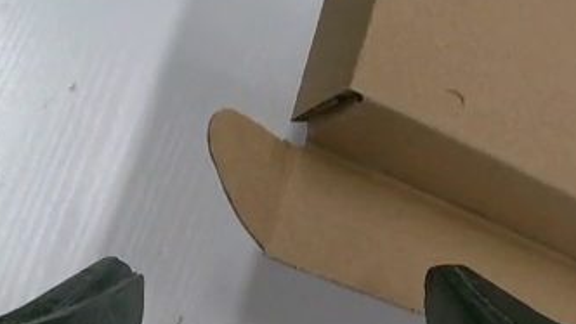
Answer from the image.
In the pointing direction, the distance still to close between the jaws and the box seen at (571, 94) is 4.2 centimetres.
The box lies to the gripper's right.
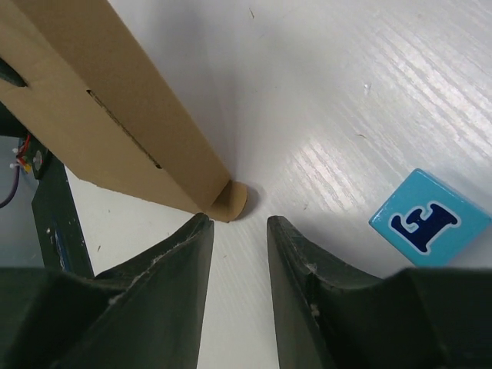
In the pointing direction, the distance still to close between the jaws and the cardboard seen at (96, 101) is 3.5 centimetres.
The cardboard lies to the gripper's left.
